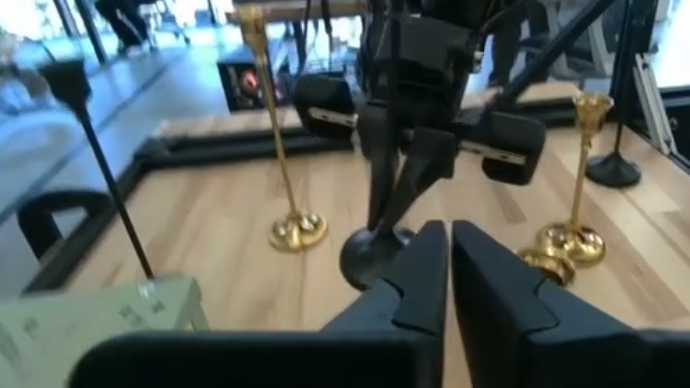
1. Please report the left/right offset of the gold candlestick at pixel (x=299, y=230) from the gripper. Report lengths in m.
Best guess: 0.138 m to the left.
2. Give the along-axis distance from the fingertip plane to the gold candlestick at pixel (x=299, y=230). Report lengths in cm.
Roughly 37.0 cm ahead of the tips.
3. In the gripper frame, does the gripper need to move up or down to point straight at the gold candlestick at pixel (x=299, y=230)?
The gripper should go down.
